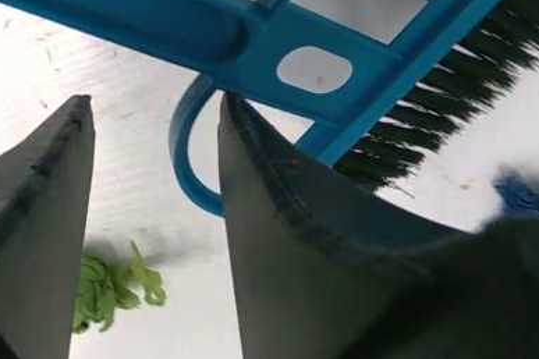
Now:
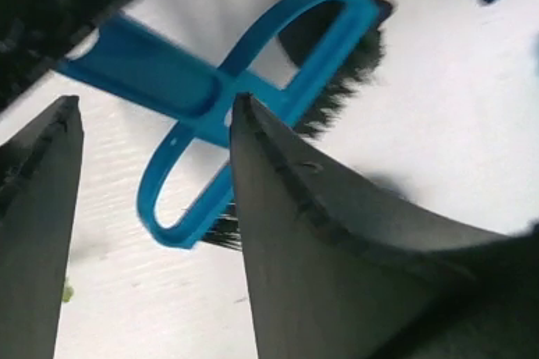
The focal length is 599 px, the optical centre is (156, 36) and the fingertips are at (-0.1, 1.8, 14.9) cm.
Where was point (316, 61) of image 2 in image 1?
[444, 4]
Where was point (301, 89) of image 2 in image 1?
[416, 46]
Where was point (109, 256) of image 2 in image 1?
[214, 260]
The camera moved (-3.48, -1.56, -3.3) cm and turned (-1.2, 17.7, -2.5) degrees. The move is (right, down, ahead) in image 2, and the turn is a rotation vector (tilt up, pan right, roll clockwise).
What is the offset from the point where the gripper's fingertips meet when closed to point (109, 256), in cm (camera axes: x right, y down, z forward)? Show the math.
Same point in image 1: (214, 260)
Lens distortion: small
Corrected for the turn = (214, 260) rotated by (1.2, -17.7, 2.5) degrees = (17, 248)
Disparity in x = 17 - 109 = -92 px
Pixels from centre = 17 - 156 = -139 px
Depth = (focal length * move right - pixels from centre * move ahead) / disparity = (599 * (-3.48) - (-139) * (-3.3)) / (-92) = (-2084.52 - 458.7) / (-92) = -2543.22 / (-92) = 27.6 cm
Right of the camera = (x - centre x) * depth / focal length = (109 - 156) * 27.6 / 599 = -2.2 cm
Down from the camera = (y - centre y) * depth / focal length = (256 - 36) * 27.6 / 599 = 10.1 cm
From the fingertips = (right, down, depth) - fingertips = (-2.2, 10.1, 27.6) - (-0.1, 1.8, 14.9) = (-2.1, 8.3, 12.7) cm
Between the fingers? no
